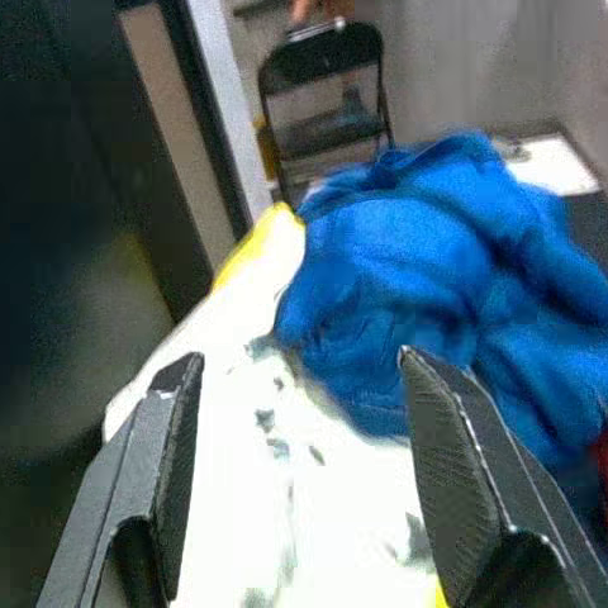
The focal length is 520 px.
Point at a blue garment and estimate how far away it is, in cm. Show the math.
Location: (442, 256)
Edge pixels: (326, 387), (575, 248)
Size in the image = √((575 − 326)² + (387 − 248)²) = 285 px
Real size ≈ 15.1 cm
Depth = focal length × real size / size in the image = 520 × 15.1 / 285 = 27.6 cm
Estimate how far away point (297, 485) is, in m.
0.296
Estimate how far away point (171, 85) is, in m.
1.066
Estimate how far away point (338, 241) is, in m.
0.307
